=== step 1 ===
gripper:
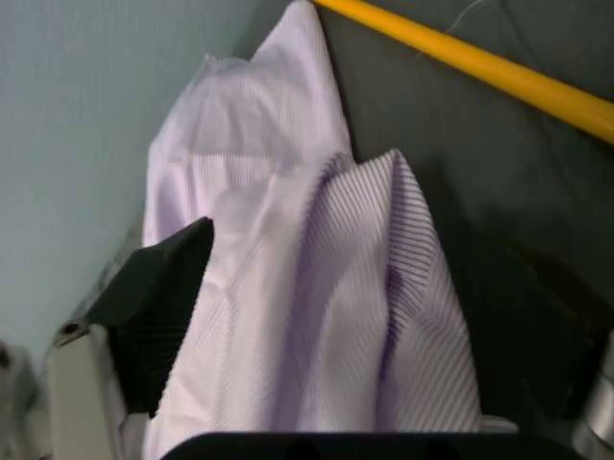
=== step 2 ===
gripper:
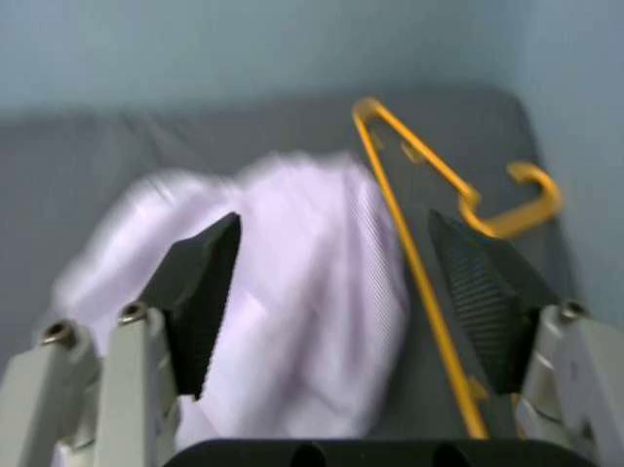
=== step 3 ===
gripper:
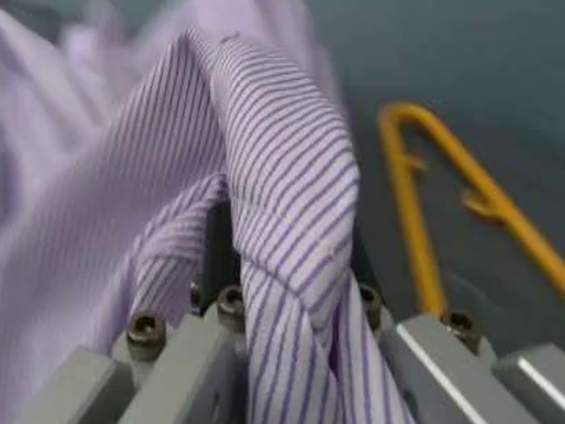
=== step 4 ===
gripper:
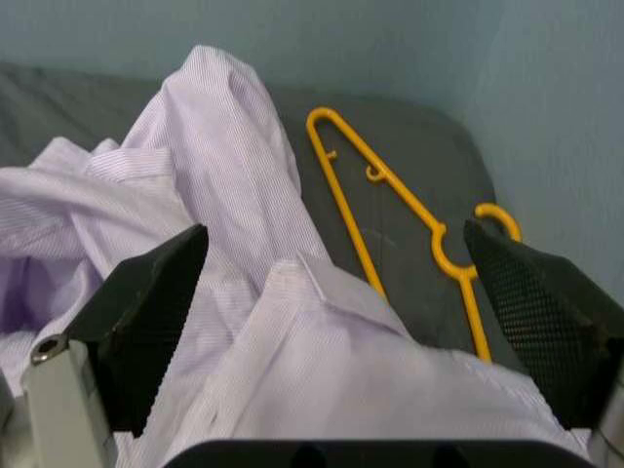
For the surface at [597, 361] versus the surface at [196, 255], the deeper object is the surface at [196, 255].
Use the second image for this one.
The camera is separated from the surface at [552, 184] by forty-one centimetres.
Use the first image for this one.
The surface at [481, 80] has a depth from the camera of seventeen centimetres.
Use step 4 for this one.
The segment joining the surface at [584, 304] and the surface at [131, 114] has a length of fifty centimetres.
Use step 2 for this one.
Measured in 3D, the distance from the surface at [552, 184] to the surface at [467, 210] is twelve centimetres.
